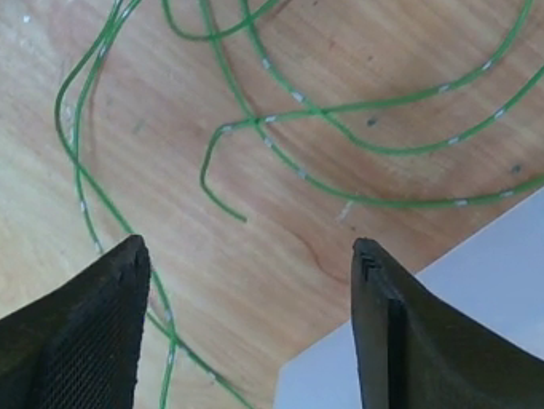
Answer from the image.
i need the depth for the spot at pixel [417, 181]
A: 0.212 meters
B: 0.106 meters
C: 0.053 meters
D: 0.027 meters
A

What is the true 3D distance from the spot at pixel [24, 34] to the spot at pixel [169, 149]?
A: 0.038 meters
B: 0.056 meters
B

Between the spot at pixel [417, 181] and the spot at pixel [21, 208], how far is it?
A: 0.229 meters
B: 0.042 meters
C: 0.131 meters
D: 0.074 meters
C

Which has the lower depth value, the spot at pixel [410, 95] or the spot at pixel [21, 208]?
A: the spot at pixel [21, 208]
B: the spot at pixel [410, 95]
B

Say the depth of the spot at pixel [527, 150].
A: 0.204 meters
B: 0.116 meters
C: 0.359 meters
A

Let me know whether the spot at pixel [24, 34] is farther from the camera than 0.3 meters.
A: No
B: Yes
A

